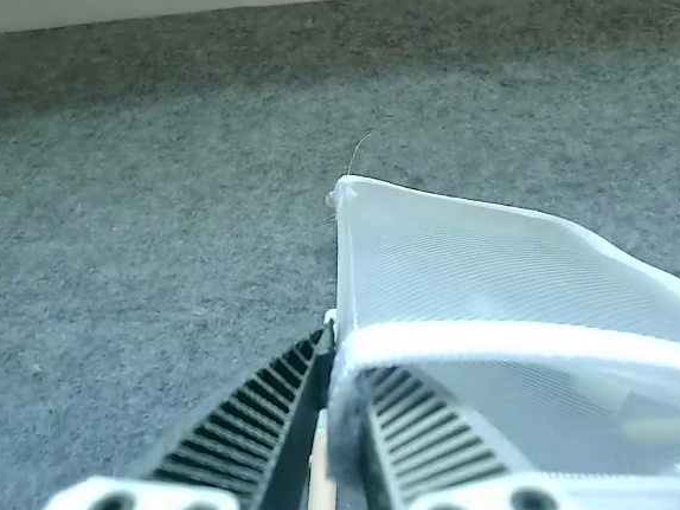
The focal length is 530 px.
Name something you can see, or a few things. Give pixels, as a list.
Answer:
- white mesh pouch (482, 268)

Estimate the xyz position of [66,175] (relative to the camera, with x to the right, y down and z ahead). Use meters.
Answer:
(-0.186, -0.054, 0.371)

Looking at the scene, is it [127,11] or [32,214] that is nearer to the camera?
[32,214]

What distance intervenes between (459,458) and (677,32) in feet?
1.382

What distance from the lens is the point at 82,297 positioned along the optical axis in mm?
313

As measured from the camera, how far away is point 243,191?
0.345m

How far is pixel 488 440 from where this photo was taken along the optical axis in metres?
0.088

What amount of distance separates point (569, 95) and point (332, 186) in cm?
17.3

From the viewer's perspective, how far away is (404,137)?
1.162 feet

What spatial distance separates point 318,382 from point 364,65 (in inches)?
12.98

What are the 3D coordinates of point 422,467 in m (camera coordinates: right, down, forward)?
(0.013, 0.034, 0.085)

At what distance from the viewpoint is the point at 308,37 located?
1.404ft

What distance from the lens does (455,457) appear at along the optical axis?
86 mm

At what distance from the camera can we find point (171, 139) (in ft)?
1.246

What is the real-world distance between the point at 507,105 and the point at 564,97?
38 millimetres

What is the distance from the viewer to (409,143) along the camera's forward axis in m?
0.351

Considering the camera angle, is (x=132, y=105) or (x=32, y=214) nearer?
(x=32, y=214)

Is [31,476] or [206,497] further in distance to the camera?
[31,476]
